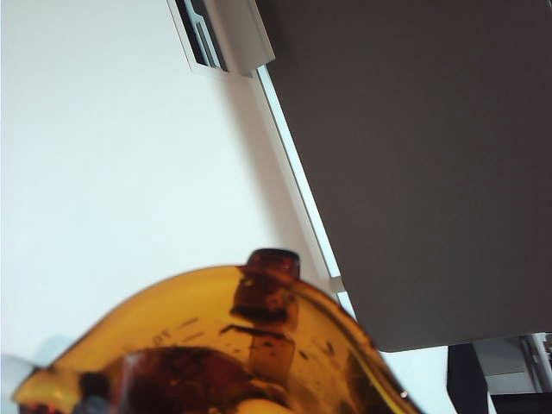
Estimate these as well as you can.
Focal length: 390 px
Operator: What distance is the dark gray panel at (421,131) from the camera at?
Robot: 452 millimeters
